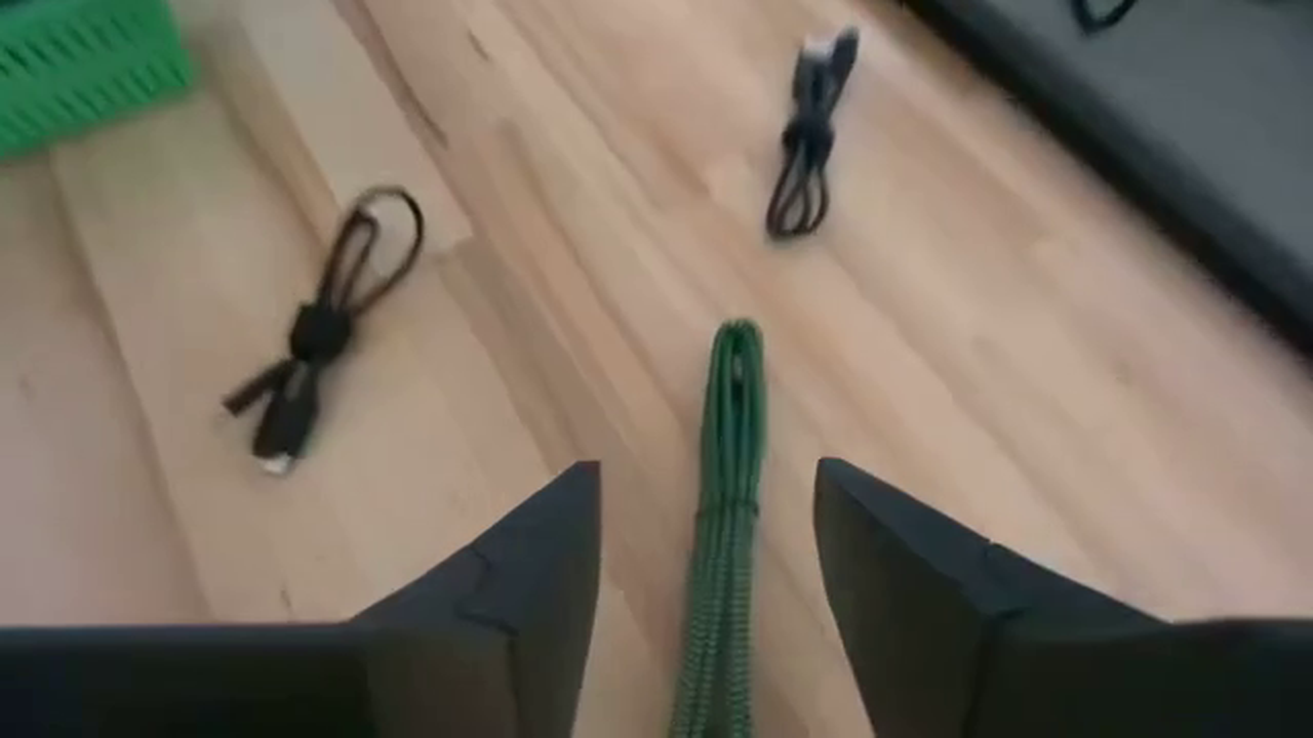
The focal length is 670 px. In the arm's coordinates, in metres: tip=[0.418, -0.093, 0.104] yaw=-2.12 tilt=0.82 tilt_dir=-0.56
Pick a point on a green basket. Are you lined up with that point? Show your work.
Green basket: at (93, 58)
Going straight down, the gripper lands at: (675, 592)
Gap right in the image ≈ -0.228 m
Gap up in the image ≈ 0.192 m
Image right, in the arm's axes = (cos(yaw), sin(yaw)) = (cos(-2.12), sin(-2.12)) = (-0.522, -0.853)
Image up, in the arm's axes = (-sin(yaw), cos(yaw)) = (0.853, -0.522)
Move = gap right × image right + gap up × image up = -0.228 × (-0.522, -0.853) + 0.192 × (0.853, -0.522) = (0.283, 0.094) m
Target = tip + move = (0.418, -0.093) + (0.283, 0.094) = (0.701, 0.001) m
Distance to move = √(0.283² + 0.094²) = 0.298 m
Lined up (within 0.02 m)? 0.298 ≥ 0.02, so no
